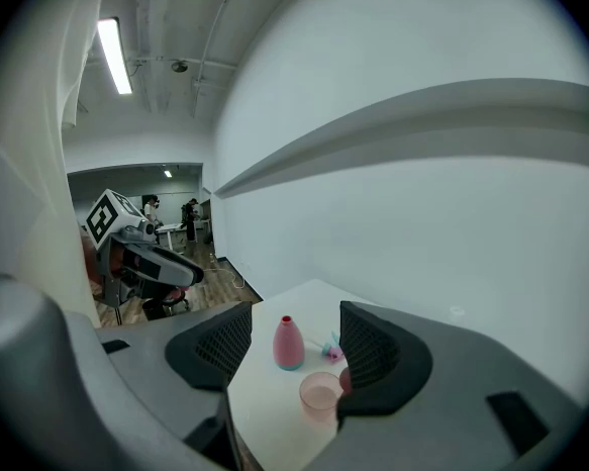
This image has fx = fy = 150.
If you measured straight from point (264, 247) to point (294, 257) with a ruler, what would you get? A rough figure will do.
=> The distance is about 0.5 meters.
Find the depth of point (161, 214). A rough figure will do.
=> Roughly 3.9 meters from the viewpoint.
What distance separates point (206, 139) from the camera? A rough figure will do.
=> The camera is 2.8 meters from point (206, 139).
